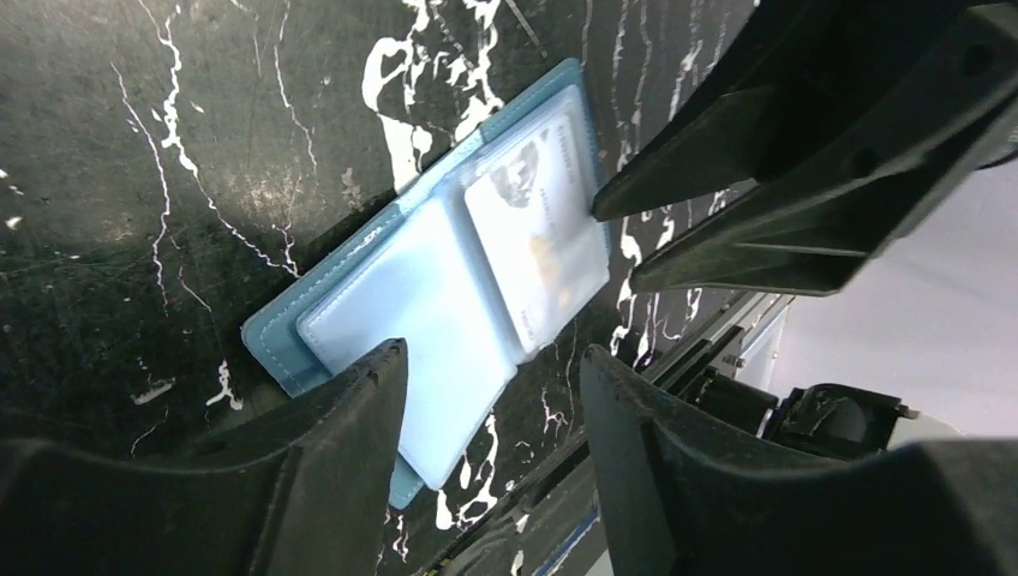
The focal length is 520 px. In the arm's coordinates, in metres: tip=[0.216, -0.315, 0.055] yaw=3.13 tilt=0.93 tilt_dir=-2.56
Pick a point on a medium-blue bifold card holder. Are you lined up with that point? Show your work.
Medium-blue bifold card holder: pixel (472, 269)
Where the gripper would land if lowered straight down: (415, 318)
Error right in the picture ≈ 0.026 m
Error up in the picture ≈ 0.010 m
Picture right, in the arm's axes = (cos(yaw), sin(yaw)) = (cos(3.13), sin(3.13)) = (-1.000, 0.012)
Picture up, in the arm's axes = (-sin(yaw), cos(yaw)) = (-0.012, -1.000)
Move = error right · picture right + error up · picture up = 0.026 · (-1.000, 0.012) + 0.010 · (-0.012, -1.000) = (-0.026, -0.010) m
Goal = tip + move = (0.216, -0.315) + (-0.026, -0.010) = (0.190, -0.325) m
Length of the move = √((-0.026)² + (-0.010)²) = 0.028 m
Lined up (within 0.02 m)? 0.028 ≥ 0.02, so no
